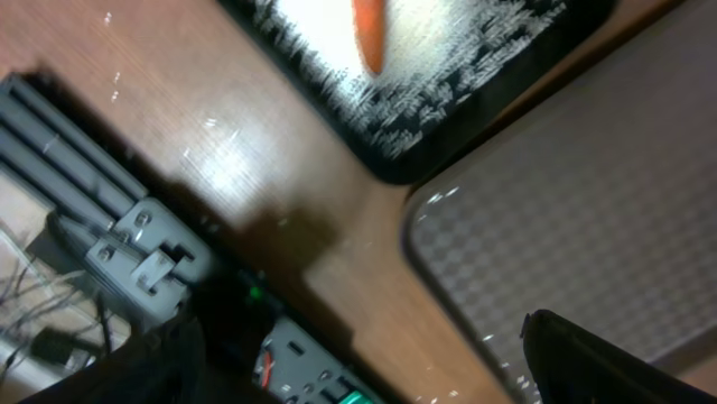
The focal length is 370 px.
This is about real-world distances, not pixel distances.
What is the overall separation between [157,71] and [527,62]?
0.252 meters

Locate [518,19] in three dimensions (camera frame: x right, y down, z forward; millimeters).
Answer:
(106, -123, 243)

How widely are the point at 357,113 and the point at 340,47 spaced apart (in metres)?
0.045

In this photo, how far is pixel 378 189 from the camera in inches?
10.96

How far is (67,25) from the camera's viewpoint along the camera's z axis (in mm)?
231

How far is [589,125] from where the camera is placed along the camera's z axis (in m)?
0.269

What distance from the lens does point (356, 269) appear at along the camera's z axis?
0.299 m

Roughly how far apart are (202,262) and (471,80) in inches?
9.00

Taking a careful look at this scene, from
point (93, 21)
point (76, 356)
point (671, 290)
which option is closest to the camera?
point (93, 21)

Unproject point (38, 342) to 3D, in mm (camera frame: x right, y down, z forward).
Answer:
(-260, 113, 290)

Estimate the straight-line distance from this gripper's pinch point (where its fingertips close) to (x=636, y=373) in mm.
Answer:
59

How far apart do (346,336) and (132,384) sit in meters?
0.263

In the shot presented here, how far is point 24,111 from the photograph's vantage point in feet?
0.734

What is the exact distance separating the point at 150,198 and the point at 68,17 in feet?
0.406

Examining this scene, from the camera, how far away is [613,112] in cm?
26.7

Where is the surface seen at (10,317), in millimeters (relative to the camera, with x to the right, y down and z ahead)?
(-275, 90, 283)

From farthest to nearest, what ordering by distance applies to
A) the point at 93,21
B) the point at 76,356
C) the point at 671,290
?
the point at 671,290, the point at 76,356, the point at 93,21

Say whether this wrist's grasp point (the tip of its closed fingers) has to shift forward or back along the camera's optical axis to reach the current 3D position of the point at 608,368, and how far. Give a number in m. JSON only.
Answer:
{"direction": "back", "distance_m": 0.032}

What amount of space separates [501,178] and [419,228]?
0.238 ft

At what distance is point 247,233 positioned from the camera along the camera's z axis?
11.17 inches

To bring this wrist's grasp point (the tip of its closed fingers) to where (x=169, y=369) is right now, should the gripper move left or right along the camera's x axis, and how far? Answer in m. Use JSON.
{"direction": "left", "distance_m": 0.042}

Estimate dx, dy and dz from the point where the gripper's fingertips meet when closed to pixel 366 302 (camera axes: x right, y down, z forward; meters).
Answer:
(0.006, 0.051, 0.213)

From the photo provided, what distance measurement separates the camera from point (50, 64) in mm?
238

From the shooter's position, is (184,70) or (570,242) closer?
(184,70)

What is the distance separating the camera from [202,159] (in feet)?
0.863

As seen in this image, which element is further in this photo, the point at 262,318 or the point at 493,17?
the point at 262,318

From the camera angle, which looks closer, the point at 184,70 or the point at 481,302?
the point at 184,70
